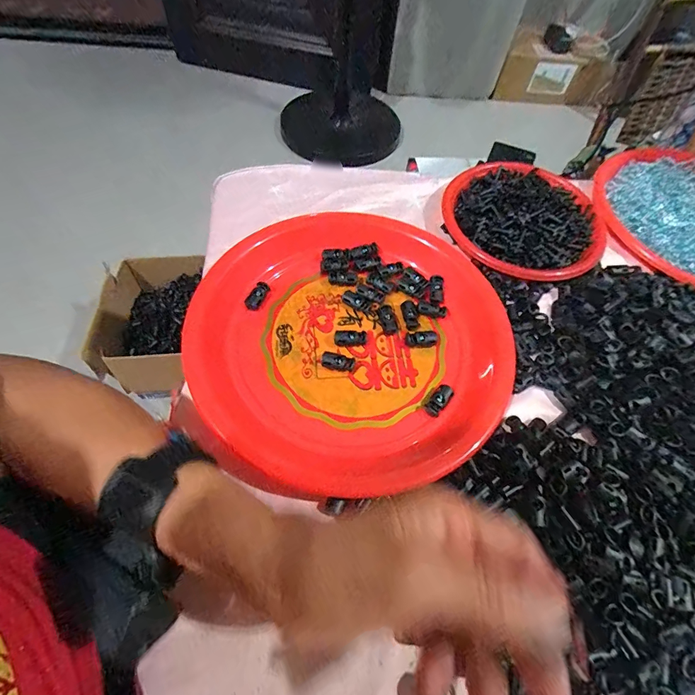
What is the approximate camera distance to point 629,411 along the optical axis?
0.979ft

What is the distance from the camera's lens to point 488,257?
1.257 feet

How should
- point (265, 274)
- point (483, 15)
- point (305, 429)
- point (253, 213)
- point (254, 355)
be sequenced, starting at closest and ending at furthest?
point (305, 429)
point (254, 355)
point (265, 274)
point (253, 213)
point (483, 15)

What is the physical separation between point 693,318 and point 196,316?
0.40m

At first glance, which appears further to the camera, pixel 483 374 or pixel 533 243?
pixel 533 243

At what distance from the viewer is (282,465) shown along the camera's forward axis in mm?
268

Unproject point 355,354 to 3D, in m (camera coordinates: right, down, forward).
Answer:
(0.007, 0.006, 0.329)

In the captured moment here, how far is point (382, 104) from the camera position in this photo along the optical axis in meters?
1.36

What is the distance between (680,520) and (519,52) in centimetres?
153.6

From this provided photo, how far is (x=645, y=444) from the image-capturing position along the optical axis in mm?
289

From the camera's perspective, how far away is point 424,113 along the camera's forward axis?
56.96 inches

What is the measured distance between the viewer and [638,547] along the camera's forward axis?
0.26 meters

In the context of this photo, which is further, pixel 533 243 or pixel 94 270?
pixel 94 270

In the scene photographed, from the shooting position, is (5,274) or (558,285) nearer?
(558,285)

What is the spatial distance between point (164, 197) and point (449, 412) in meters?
1.40

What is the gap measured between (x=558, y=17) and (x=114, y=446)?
5.972ft

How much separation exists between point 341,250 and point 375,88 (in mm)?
1258

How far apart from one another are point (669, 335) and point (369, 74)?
52.73 inches

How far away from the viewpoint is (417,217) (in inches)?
16.84

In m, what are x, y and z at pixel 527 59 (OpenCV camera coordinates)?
(0.600, -0.959, 1.307)

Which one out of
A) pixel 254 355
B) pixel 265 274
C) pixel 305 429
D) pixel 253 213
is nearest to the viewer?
pixel 305 429

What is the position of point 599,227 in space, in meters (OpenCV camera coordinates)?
(0.257, -0.122, 0.400)

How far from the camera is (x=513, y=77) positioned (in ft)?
4.43
